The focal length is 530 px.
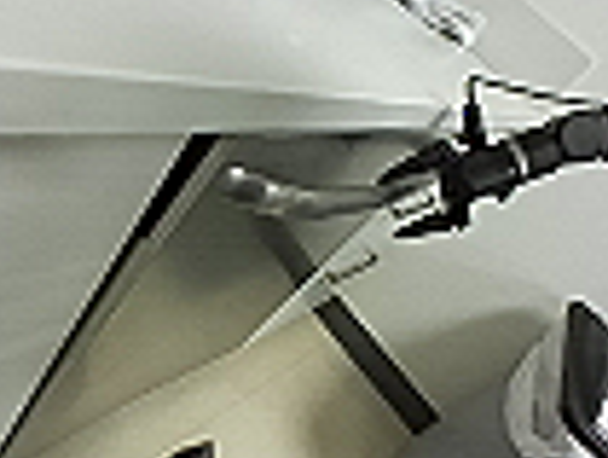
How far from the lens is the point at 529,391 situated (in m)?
1.007

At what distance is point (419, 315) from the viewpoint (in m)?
1.532

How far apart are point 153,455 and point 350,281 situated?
2.573ft

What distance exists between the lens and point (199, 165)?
0.406 metres

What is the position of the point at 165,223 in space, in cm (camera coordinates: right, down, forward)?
(-12.0, -0.5, 45.0)

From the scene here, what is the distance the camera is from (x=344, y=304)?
1650 millimetres

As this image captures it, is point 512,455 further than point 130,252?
Yes

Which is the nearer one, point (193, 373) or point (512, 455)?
point (512, 455)

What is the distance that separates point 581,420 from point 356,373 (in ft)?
2.932

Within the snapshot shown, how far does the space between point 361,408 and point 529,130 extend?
1105 mm

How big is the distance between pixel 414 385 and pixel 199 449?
1.555 meters

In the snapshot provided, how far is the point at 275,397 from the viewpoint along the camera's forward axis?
54.36 inches

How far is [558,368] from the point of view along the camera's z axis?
98.5 centimetres

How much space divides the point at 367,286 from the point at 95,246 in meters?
1.241

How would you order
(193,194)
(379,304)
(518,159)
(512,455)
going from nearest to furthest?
(193,194) < (518,159) < (512,455) < (379,304)

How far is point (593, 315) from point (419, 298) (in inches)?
19.09

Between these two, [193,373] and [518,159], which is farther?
[193,373]

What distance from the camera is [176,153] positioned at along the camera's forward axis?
38.5 cm

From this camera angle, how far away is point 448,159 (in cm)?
65.5

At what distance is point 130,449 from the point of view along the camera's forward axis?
3.427 feet

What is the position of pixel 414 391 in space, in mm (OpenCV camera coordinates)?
(330, 489, 1577)

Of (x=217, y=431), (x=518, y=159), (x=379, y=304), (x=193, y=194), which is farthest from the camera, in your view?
(x=379, y=304)

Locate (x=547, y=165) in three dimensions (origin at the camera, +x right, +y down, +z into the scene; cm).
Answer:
(30.4, -8.0, 67.0)
